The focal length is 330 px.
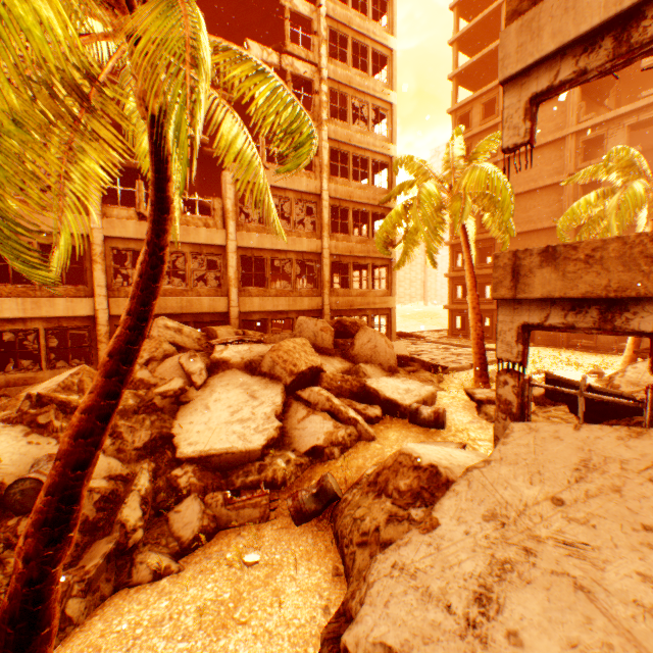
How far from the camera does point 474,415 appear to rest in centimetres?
894

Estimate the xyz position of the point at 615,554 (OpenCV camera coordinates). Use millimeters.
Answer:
(1936, 1526, 2186)

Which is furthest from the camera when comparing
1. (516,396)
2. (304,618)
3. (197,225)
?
(197,225)

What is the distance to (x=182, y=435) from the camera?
7.62 metres

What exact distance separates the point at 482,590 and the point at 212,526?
4.94 m

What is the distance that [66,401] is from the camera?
285 inches

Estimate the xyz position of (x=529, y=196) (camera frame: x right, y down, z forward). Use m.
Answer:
(15.98, -10.27, 25.77)

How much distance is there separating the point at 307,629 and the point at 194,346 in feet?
34.5

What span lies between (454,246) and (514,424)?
31.3m

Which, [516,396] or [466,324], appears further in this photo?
[466,324]

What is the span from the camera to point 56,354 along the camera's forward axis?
17.8 m

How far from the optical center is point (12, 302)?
36.4ft

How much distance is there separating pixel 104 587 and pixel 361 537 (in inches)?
144

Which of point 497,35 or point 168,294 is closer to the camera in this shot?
point 168,294

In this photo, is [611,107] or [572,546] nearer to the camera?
[572,546]

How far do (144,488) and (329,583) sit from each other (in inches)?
134

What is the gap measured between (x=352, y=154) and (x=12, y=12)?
17.9m

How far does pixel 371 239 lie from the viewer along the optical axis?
63.1 ft

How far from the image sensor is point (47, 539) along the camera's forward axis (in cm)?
245

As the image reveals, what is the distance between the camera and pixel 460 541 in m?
2.54

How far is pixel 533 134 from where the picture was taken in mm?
4363

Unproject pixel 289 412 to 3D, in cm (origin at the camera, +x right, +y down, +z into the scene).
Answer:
(-100, 231, 877)

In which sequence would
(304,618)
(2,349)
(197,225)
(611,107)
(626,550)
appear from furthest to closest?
(611,107) > (2,349) > (197,225) > (304,618) > (626,550)
